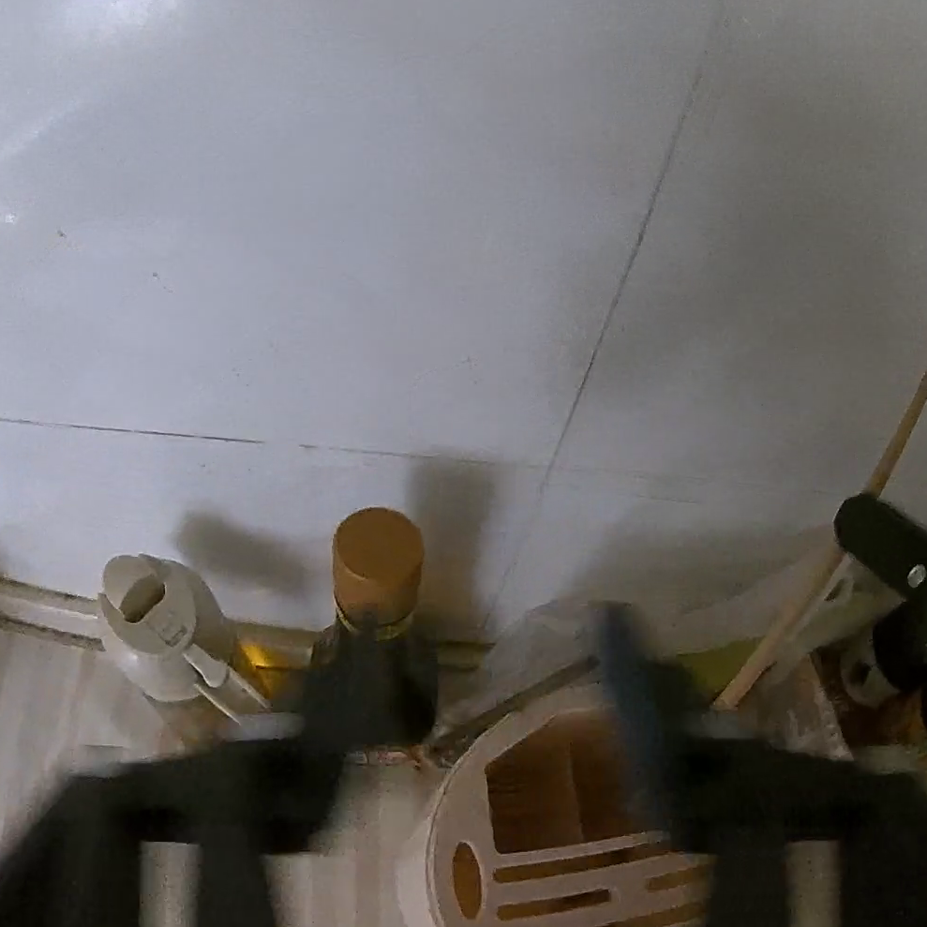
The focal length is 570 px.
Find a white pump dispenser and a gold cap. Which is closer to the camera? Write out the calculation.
White pump dispenser: at (150, 617), depth ≈ 20.3 cm
Gold cap: at (379, 556), depth ≈ 18.1 cm
Depths: 18.1 < 20.3
Answer: gold cap
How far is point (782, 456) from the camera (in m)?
0.220
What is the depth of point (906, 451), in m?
0.219
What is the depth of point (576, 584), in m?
0.290
